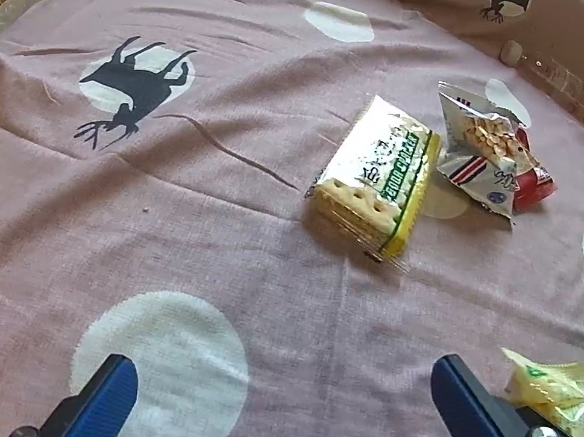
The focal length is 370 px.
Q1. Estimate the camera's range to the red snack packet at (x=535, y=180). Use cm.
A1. 23.4 centimetres or so.

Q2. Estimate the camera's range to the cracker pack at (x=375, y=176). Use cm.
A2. 18.5 centimetres or so.

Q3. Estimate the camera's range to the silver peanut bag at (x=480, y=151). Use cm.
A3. 19.7 centimetres or so.

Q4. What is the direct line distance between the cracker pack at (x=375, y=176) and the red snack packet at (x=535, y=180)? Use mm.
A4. Around 153 millimetres.

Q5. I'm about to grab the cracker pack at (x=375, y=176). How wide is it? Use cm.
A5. Somewhere near 5.3 centimetres.

